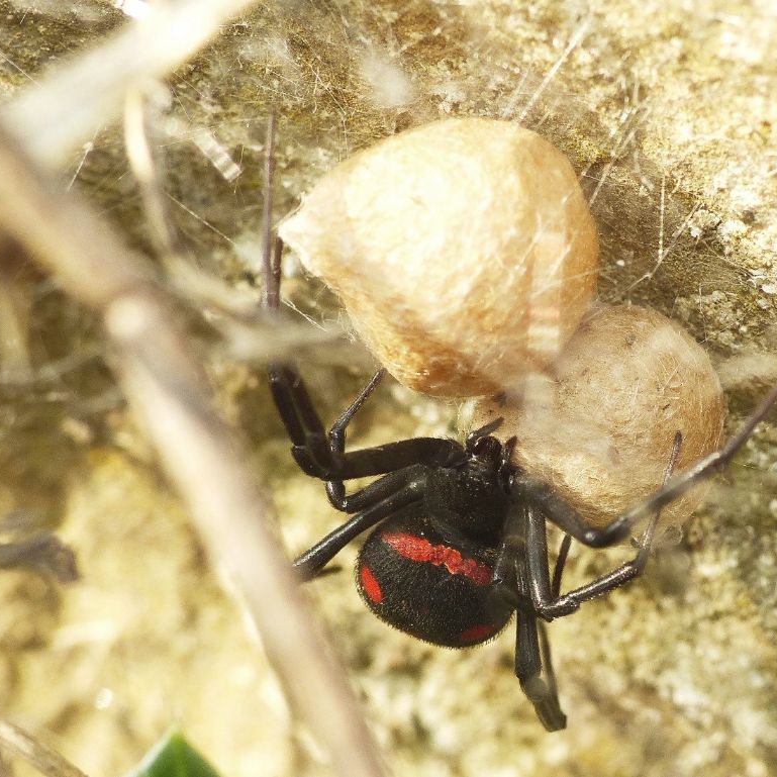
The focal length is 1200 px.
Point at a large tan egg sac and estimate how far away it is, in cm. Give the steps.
Location: (454, 252)
Edges: (301, 205), (590, 295)
Span in pixels = √((590 - 301)² + (295 - 205)²) = 303 px
Actual span ≈ 1.4 cm
Depth = focal length × actual span / span in pixels = 1200 × 1.4 / 303 = 5.5 cm
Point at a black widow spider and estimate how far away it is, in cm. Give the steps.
Location: (466, 518)
Edges: (292, 452), (636, 576)
Span in pixels = √((636 - 292)² + (576 - 452)²) = 366 px
Actual span ≈ 2.1 cm
Depth = focal length × actual span / span in pixels = 1200 × 2.1 / 366 = 6.9 cm
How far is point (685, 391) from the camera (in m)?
0.060
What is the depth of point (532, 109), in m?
0.060
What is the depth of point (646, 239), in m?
0.062
